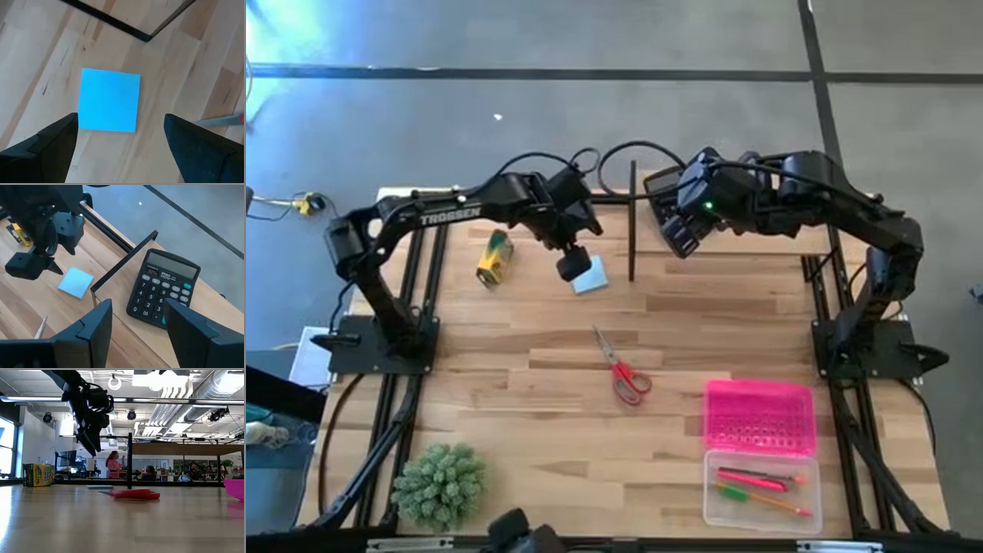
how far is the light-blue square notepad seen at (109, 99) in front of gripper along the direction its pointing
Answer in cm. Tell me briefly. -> About 10.6 centimetres along the axis.
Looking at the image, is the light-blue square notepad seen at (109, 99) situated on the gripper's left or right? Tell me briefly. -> Left, no doubt.
